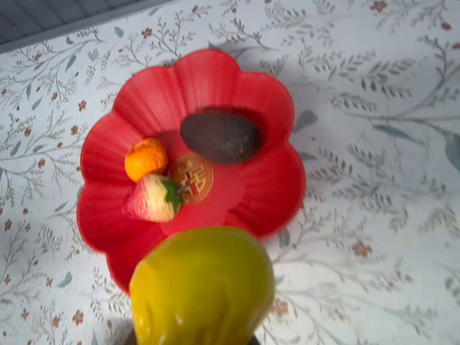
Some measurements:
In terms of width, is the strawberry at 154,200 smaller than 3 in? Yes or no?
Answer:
Yes
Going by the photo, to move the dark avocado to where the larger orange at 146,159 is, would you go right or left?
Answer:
Left
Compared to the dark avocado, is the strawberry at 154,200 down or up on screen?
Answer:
Down
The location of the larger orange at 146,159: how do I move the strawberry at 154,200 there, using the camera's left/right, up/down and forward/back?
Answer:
Left 0.5 in, then up 1.7 in, then forward 0.9 in
